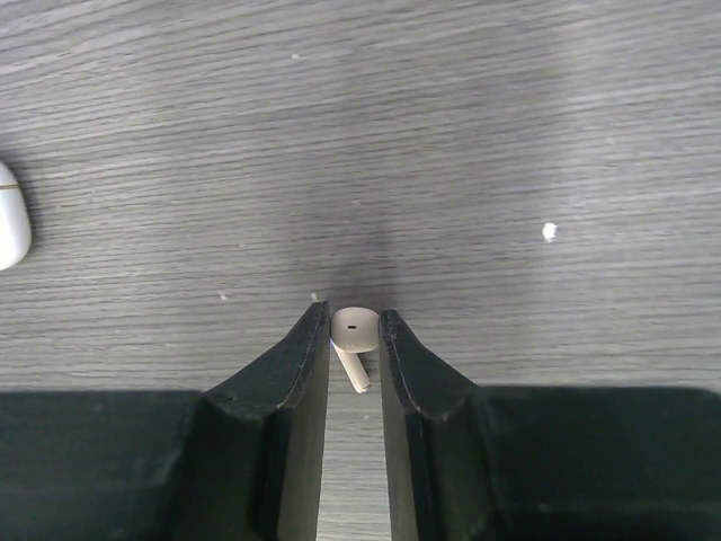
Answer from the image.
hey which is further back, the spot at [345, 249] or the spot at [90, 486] spot at [345, 249]
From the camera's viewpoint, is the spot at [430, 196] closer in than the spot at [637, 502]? No
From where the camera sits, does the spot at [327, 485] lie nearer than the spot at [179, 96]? No
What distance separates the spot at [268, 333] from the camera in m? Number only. 0.161
